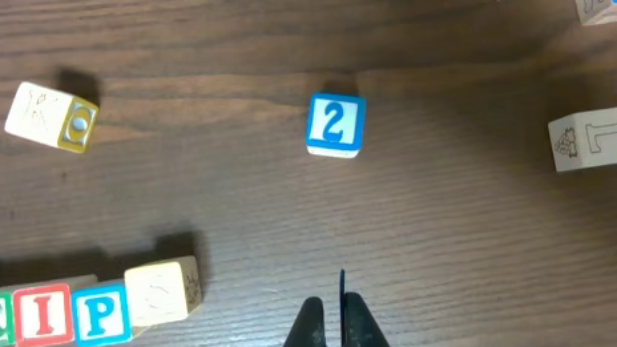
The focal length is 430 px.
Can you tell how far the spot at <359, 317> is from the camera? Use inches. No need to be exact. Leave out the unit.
3
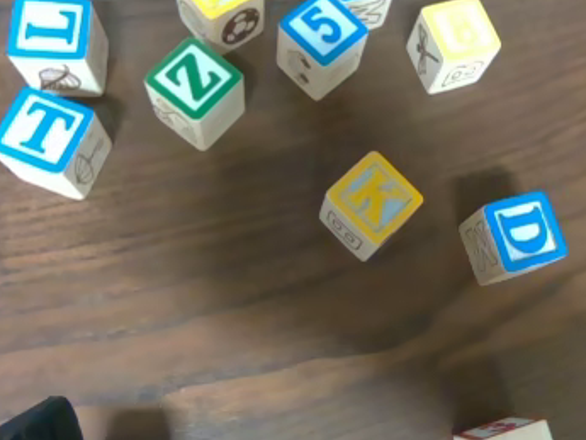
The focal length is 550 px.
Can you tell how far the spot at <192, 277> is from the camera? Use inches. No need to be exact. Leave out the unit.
9
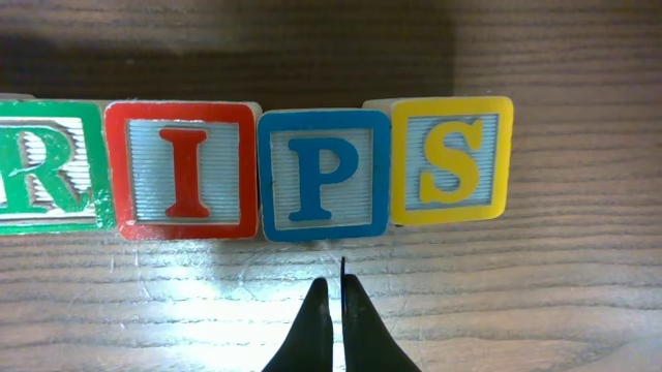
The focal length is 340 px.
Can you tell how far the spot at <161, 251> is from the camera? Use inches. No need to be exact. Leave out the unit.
4
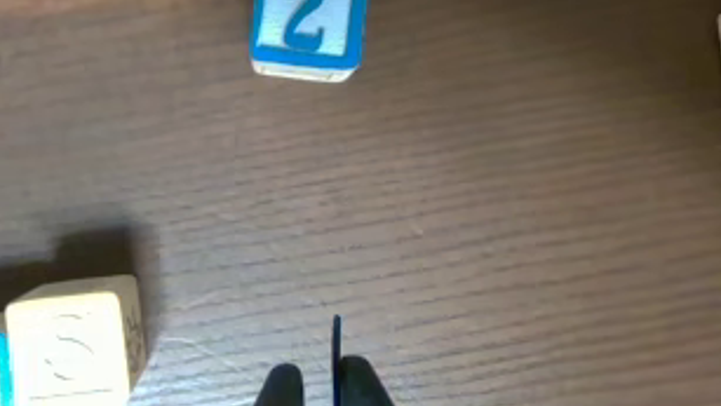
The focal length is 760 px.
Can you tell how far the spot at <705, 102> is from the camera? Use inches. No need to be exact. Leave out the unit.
10
